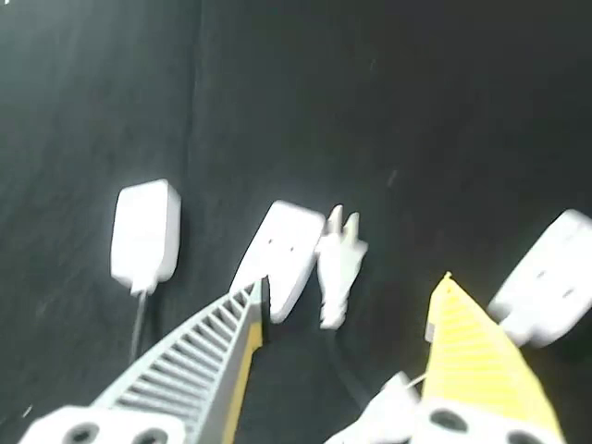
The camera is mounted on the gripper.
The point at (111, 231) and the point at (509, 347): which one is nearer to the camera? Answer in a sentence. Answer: Pretty sure it's the point at (509, 347).
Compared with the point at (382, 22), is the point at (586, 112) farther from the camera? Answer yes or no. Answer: no
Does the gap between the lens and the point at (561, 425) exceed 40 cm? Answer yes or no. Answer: no
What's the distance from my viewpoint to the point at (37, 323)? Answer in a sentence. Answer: Its depth is about 22.4 cm.
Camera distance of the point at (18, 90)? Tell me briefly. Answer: Looks like 31.9 cm.
